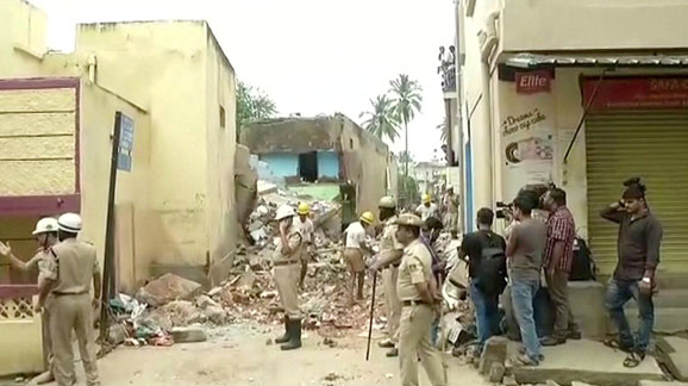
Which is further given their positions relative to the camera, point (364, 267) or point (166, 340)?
point (364, 267)

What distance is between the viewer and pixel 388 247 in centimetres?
894

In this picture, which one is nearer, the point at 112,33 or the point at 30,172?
the point at 30,172

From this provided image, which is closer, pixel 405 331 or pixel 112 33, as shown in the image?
pixel 405 331

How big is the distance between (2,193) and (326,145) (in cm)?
1947

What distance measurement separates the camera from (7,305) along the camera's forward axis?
8327 millimetres

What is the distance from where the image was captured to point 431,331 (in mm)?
7319

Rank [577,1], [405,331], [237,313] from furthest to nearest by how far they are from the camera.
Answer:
[237,313] → [577,1] → [405,331]

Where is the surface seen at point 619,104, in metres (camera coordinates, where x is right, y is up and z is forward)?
(3.19, 1.03, 9.15)

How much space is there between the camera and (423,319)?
6.58m

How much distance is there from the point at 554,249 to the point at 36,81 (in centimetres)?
618

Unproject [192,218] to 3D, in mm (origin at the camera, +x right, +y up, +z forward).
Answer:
(-2704, -456, 14025)

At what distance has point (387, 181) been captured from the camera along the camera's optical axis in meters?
41.1

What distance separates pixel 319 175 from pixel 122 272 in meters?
17.2

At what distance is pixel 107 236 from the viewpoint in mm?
9313

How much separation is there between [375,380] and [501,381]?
4.07ft

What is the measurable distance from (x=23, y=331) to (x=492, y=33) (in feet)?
19.9

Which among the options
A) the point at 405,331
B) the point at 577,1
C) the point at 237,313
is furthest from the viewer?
the point at 237,313

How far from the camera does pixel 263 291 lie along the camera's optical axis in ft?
46.9

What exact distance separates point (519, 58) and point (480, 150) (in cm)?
269

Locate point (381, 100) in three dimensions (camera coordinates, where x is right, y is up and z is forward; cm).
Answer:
(315, 774, 6612)

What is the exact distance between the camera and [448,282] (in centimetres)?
1099

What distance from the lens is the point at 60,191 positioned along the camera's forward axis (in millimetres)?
9238
